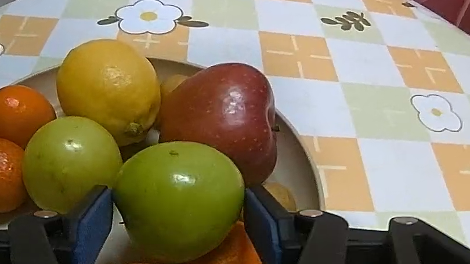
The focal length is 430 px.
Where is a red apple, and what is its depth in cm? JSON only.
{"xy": [224, 117], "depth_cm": 18.2}
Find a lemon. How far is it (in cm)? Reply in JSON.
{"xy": [109, 87], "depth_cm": 20.7}
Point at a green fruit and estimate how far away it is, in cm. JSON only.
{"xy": [69, 163], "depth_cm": 17.6}
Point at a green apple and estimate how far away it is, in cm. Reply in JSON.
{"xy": [179, 199], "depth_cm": 12.4}
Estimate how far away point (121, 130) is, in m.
0.21
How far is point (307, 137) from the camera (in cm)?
24.9
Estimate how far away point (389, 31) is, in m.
0.34
